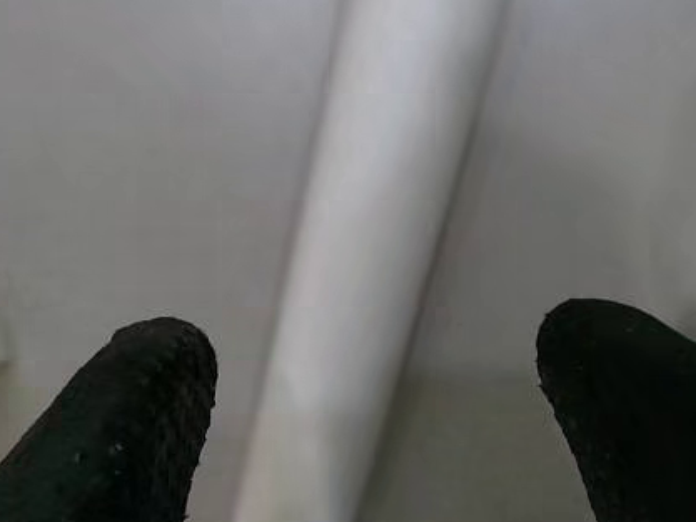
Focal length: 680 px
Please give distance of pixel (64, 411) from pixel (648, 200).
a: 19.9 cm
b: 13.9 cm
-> a
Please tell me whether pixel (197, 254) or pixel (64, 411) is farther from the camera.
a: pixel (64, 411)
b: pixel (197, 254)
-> b
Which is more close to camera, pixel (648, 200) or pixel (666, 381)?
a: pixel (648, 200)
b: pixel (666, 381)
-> b
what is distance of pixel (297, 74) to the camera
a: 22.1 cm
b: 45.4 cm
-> a
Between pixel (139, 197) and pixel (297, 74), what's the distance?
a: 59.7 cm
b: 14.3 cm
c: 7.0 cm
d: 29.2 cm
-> c
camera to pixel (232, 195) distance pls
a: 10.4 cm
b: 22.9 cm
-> b
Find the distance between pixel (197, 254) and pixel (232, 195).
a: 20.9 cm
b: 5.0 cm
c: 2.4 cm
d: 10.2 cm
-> c
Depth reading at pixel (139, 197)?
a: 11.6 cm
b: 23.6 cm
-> b
